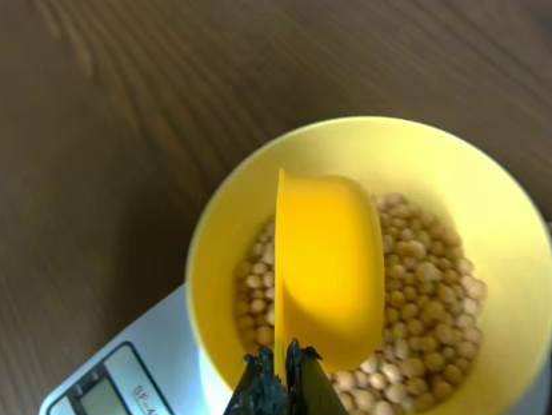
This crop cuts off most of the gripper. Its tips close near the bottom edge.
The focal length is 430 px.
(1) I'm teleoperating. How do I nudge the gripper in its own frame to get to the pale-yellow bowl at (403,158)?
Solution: 5.2 cm to the right; 2.9 cm up; 9.7 cm forward
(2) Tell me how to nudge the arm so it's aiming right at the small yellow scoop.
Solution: 1.5 cm to the right; 2.1 cm up
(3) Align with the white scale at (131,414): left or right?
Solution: Left
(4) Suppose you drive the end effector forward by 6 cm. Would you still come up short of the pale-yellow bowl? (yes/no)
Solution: Yes
